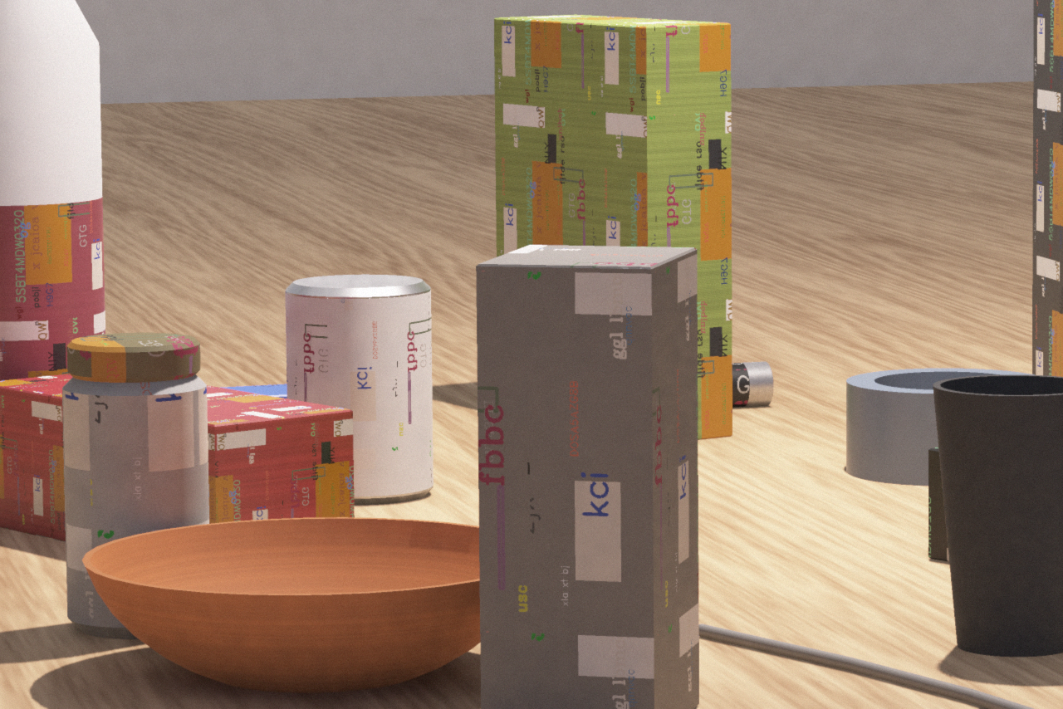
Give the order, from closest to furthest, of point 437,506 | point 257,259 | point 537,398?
point 537,398 → point 437,506 → point 257,259

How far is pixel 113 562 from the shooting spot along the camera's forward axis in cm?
176.1

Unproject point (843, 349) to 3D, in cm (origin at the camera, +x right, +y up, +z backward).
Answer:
(20.2, 0.4, -279.6)

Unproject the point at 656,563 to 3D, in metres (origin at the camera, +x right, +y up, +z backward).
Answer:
(0.046, -0.077, -1.593)

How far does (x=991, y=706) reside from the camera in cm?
165.1

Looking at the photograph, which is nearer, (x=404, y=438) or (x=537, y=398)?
(x=537, y=398)

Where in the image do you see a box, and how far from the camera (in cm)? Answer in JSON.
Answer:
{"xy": [588, 477], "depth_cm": 159.0}

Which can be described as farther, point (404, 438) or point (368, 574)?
point (404, 438)

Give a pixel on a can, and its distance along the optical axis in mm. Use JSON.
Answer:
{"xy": [369, 374], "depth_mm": 2159}

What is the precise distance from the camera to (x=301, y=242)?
3551 mm

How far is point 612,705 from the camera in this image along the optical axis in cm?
159.9

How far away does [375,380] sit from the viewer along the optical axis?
216.0 centimetres

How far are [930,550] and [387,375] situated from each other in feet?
1.04

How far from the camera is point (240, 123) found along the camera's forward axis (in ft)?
16.42

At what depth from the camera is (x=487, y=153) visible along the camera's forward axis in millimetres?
4507

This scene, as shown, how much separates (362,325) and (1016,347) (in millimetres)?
755

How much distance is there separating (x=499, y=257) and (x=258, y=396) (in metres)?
0.46

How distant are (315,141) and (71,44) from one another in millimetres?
2563

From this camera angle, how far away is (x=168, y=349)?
71.02 inches
